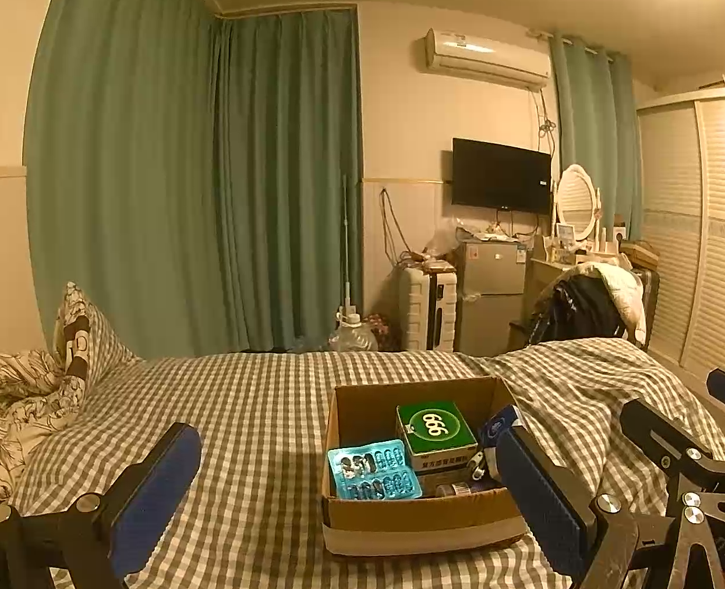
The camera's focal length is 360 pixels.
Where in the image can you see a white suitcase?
(429, 308)
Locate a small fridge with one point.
(490, 297)
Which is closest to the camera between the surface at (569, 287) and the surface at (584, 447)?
The surface at (584, 447).
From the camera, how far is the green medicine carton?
0.38 meters.
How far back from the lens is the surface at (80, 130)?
0.77 meters.
